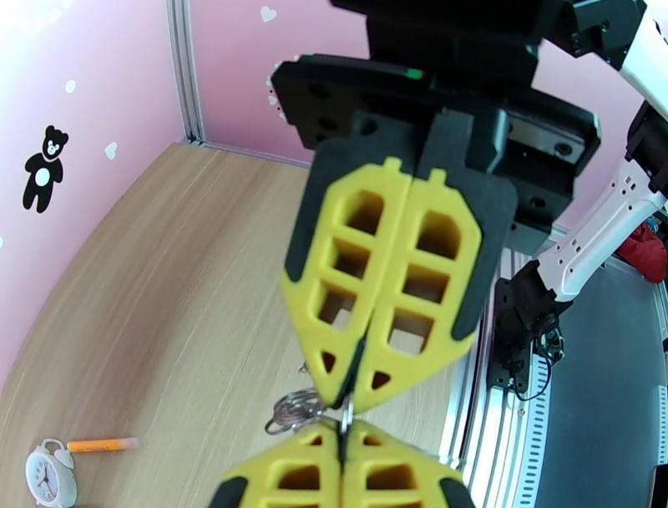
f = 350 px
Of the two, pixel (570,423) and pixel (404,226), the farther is pixel (570,423).
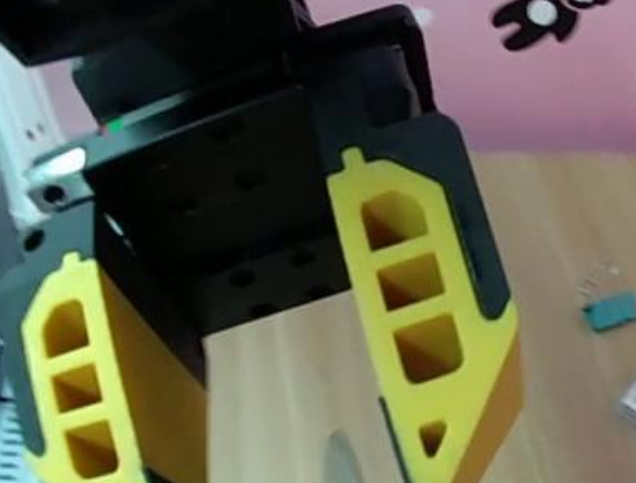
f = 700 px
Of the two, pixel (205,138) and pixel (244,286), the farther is pixel (244,286).
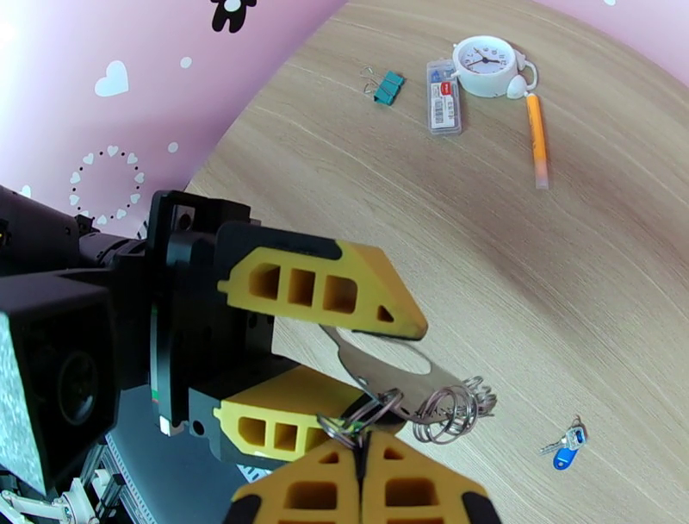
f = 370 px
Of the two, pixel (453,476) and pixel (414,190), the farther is pixel (414,190).
